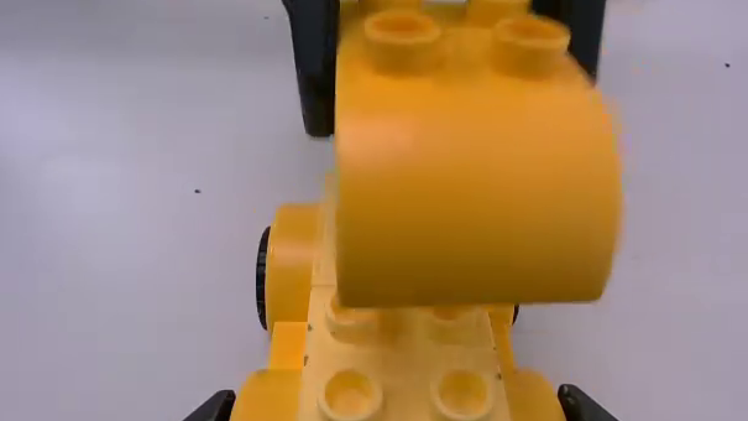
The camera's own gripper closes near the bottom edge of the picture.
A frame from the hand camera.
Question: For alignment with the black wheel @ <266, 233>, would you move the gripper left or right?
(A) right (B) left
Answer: B

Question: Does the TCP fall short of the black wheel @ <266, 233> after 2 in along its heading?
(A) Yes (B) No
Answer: B

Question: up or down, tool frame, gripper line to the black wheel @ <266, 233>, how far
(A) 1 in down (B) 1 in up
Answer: B

